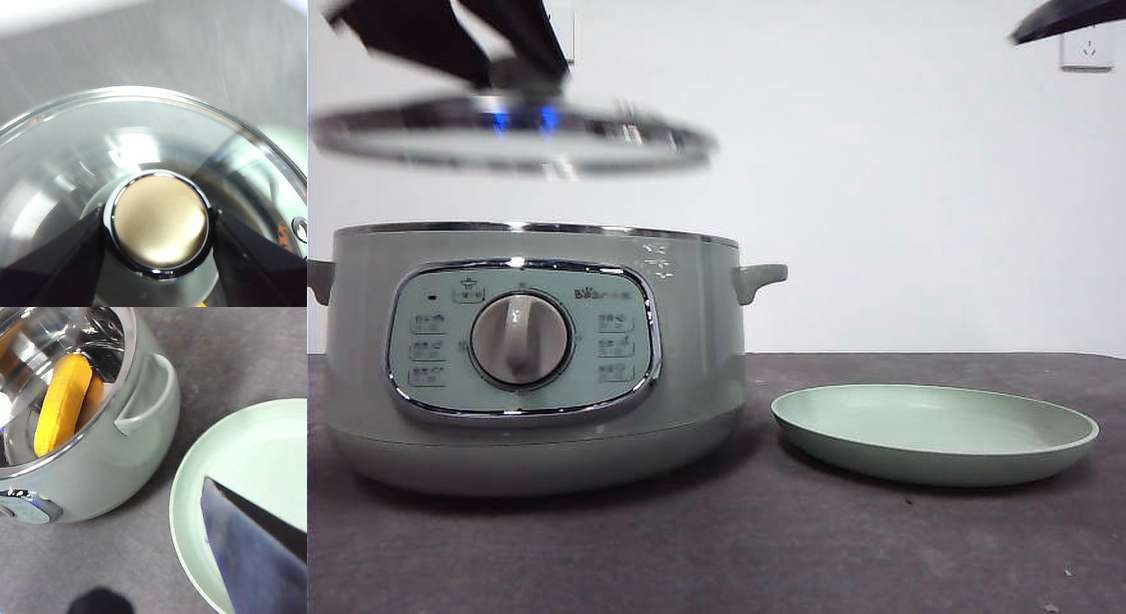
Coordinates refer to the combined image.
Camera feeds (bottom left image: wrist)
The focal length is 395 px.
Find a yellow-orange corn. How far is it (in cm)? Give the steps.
Location: (60, 402)
Endpoints: (44, 400), (80, 412)
Span in pixels = √((80 − 44)² + (412 − 400)²) = 38 px
Actual span ≈ 4.1 cm
Depth = focal length × actual span ÷ span in pixels = 395 × 4.1 ÷ 38 = 42.6 cm
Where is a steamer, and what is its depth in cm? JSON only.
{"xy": [145, 438], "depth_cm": 35.7}
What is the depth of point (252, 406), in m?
0.381
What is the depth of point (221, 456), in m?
0.390
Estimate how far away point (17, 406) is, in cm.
48.7
